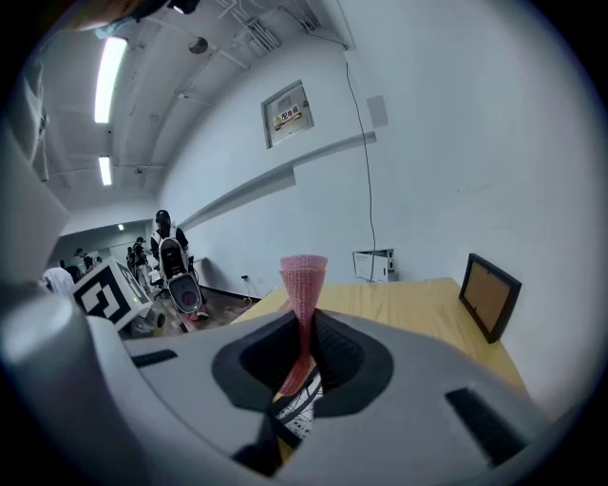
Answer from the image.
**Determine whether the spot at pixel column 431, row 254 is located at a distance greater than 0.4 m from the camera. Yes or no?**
Yes.

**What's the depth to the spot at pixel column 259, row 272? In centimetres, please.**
Approximately 169.1 cm.

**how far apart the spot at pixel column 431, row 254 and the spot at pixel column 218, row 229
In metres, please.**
Approximately 2.388 m.

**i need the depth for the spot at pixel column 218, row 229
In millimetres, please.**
Approximately 1907 mm.

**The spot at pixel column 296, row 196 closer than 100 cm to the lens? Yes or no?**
No.

